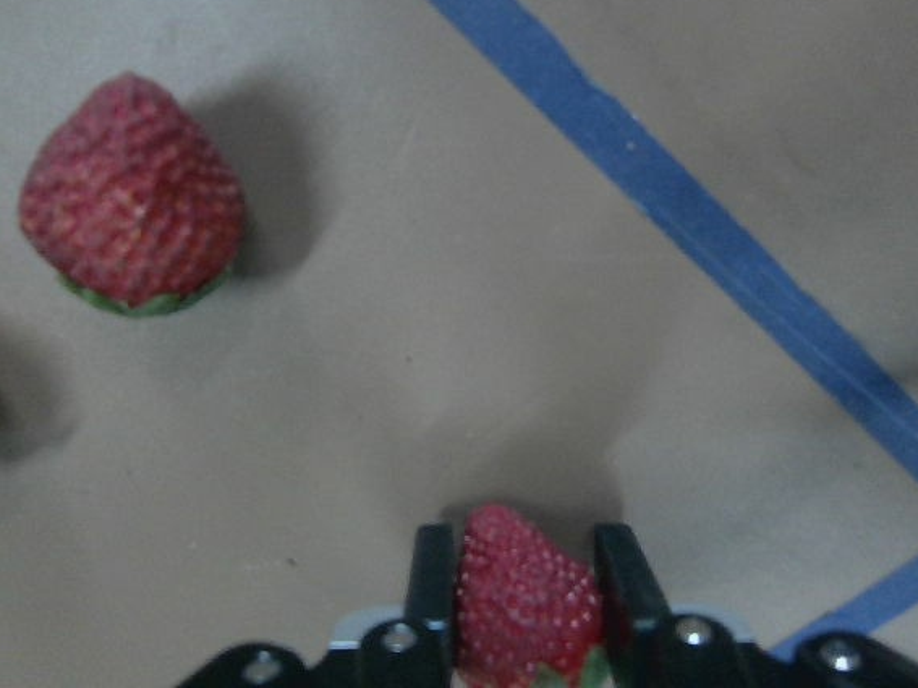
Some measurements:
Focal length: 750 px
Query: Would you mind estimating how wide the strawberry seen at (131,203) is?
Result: approx. 3.0 cm
